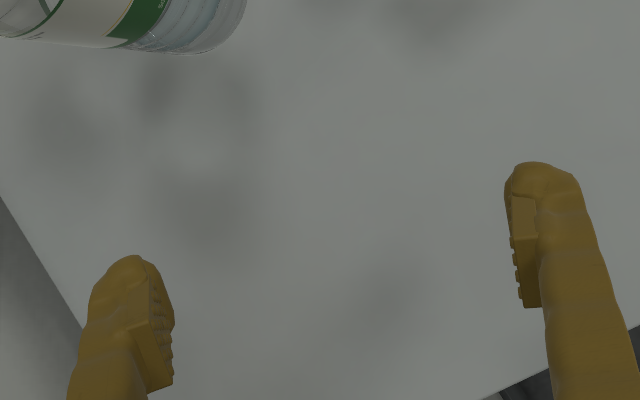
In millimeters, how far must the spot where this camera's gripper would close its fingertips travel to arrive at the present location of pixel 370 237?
107

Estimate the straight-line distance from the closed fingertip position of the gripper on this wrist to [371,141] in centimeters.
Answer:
10.8

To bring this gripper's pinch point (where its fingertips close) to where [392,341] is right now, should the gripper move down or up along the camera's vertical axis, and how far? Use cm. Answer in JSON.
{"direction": "down", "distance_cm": 5.2}

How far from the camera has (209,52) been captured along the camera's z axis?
292mm

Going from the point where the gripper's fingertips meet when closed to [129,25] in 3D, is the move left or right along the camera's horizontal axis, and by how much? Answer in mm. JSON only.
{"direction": "left", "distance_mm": 72}

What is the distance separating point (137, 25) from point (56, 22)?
1.41 inches

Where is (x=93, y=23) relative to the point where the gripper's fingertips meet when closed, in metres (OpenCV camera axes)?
(-0.080, -0.073, 0.030)

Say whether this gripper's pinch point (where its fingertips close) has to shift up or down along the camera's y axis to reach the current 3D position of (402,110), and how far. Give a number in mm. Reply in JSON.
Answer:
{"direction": "up", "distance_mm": 53}

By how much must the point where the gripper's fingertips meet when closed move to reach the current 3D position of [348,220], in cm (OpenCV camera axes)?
(1.0, -0.4, 10.8)

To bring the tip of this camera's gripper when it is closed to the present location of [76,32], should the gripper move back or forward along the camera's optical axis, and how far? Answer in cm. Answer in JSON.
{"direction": "forward", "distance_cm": 3.1}

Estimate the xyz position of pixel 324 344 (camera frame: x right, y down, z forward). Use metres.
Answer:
(0.002, 0.070, 0.296)

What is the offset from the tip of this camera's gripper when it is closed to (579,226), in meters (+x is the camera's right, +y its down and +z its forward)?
(0.052, -0.008, -0.043)

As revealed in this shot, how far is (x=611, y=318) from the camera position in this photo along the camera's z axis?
9.6 centimetres

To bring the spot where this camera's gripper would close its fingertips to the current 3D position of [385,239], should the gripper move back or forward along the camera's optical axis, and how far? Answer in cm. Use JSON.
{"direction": "forward", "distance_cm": 10.3}

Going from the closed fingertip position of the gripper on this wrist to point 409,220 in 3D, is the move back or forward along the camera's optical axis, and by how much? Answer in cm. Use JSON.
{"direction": "forward", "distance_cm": 9.8}

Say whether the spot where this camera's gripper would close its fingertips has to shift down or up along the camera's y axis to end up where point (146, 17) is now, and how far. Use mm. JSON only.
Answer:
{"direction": "up", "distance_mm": 80}

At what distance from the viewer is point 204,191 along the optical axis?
0.31 meters

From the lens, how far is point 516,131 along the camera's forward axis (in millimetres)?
249
